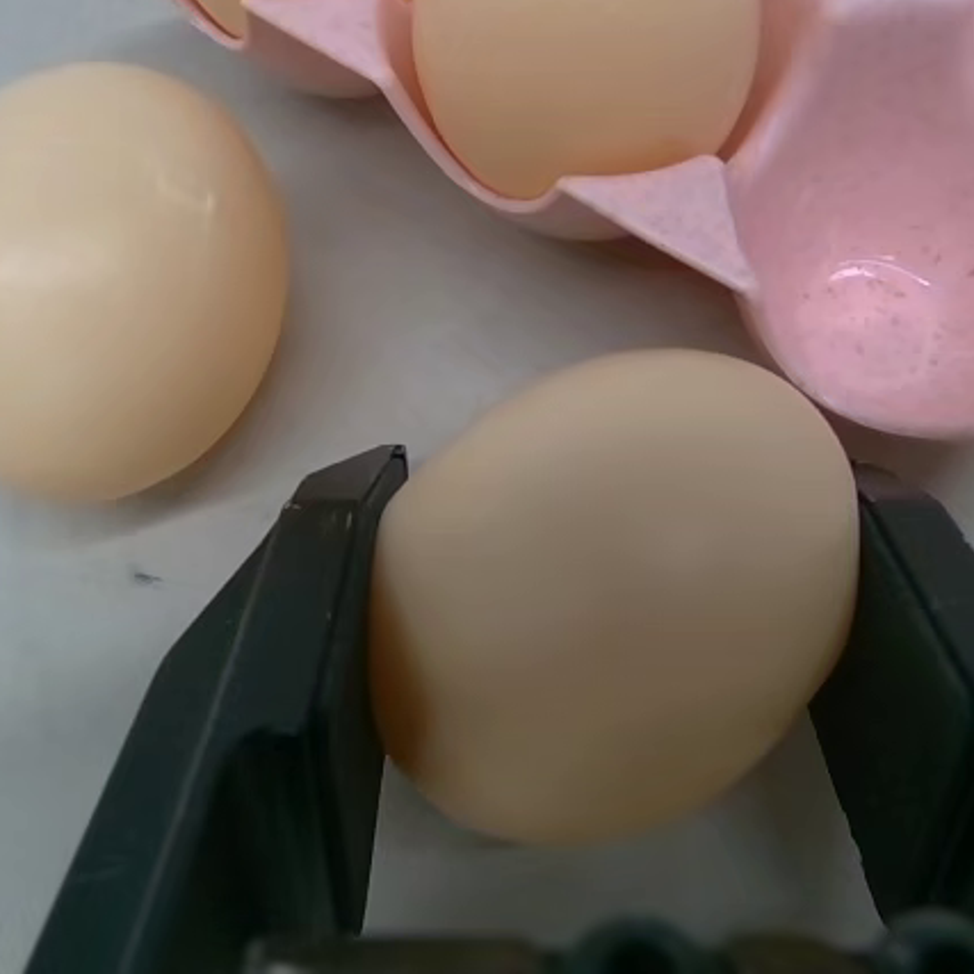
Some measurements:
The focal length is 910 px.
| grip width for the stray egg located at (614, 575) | 4.0 cm |
